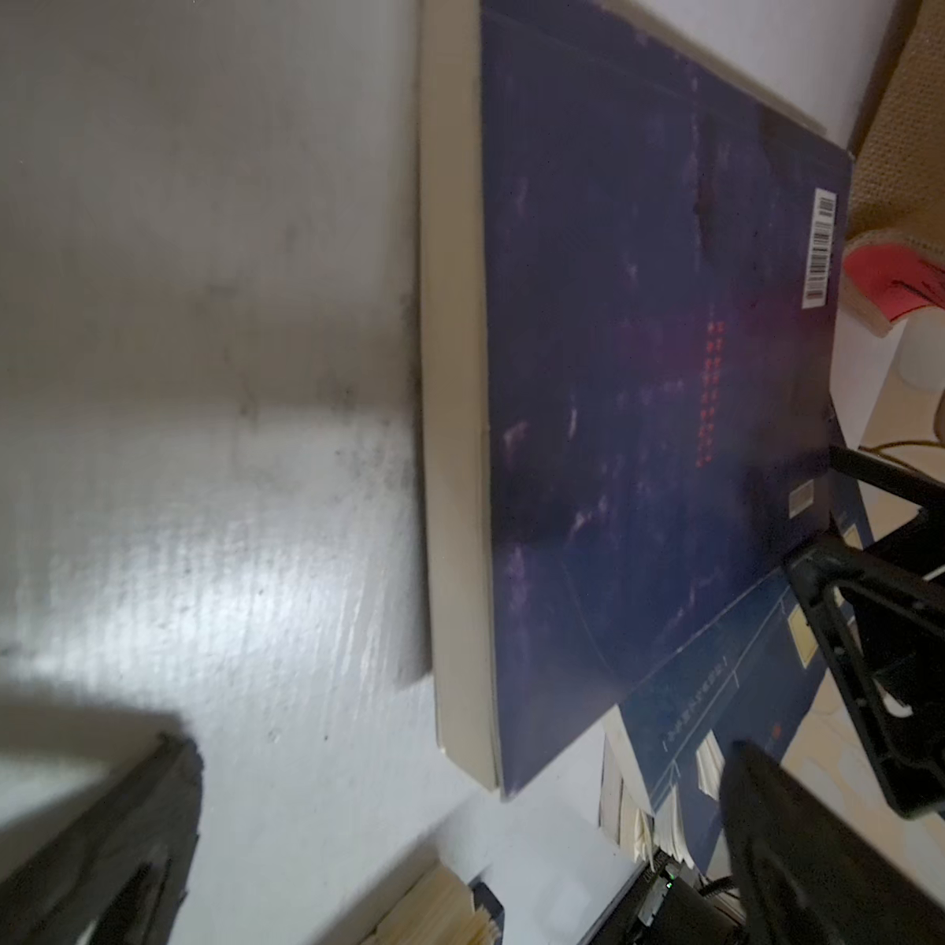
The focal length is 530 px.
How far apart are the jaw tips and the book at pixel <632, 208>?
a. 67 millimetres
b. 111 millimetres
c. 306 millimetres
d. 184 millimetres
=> b. 111 millimetres
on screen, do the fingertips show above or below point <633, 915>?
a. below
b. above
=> b. above
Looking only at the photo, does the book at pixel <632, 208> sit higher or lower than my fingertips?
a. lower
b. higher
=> b. higher
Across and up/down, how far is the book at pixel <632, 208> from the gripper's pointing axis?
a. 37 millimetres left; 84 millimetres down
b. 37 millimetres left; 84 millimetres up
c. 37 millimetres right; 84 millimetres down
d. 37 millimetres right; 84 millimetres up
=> d. 37 millimetres right; 84 millimetres up
